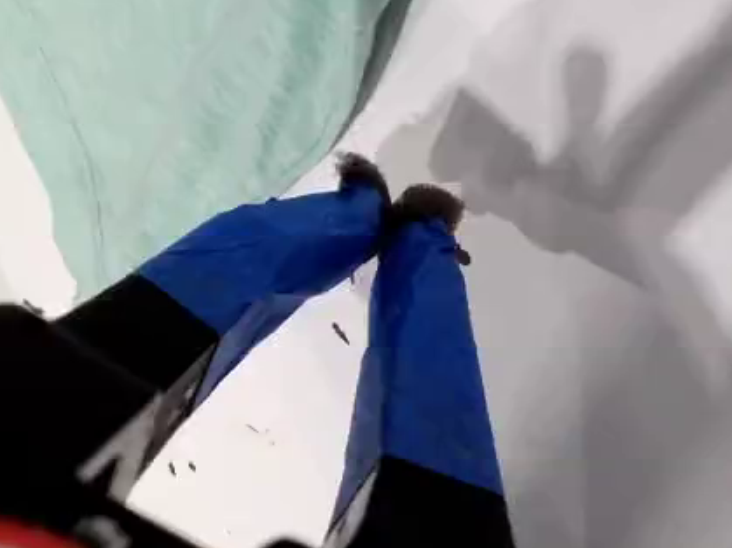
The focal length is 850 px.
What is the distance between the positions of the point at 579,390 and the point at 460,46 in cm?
7.2

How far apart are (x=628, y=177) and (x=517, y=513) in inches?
3.01

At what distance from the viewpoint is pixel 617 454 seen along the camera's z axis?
6.55 inches

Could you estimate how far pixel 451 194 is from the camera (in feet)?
0.581

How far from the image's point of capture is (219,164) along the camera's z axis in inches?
8.16

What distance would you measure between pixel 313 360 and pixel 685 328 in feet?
0.301

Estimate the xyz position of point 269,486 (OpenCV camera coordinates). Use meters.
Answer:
(-0.026, 0.057, 0.230)

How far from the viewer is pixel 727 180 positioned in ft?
0.473

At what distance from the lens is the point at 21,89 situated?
0.814 feet

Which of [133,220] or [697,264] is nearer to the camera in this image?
[697,264]

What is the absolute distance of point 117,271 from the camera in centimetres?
24.0

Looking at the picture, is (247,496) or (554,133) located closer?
(554,133)

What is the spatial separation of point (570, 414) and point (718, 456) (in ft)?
0.094

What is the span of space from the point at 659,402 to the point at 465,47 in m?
0.078

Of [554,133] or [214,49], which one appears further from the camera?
[214,49]

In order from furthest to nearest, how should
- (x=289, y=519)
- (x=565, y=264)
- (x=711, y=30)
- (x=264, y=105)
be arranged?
(x=289, y=519)
(x=264, y=105)
(x=565, y=264)
(x=711, y=30)

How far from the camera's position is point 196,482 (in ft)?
0.815

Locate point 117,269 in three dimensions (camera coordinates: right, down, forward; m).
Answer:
(-0.069, -0.001, 0.239)

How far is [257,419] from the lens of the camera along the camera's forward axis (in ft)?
0.747

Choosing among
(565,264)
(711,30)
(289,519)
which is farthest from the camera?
(289,519)

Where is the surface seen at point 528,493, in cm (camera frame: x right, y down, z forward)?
(3.5, 4.7, 18.1)

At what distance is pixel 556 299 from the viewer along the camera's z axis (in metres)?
0.168
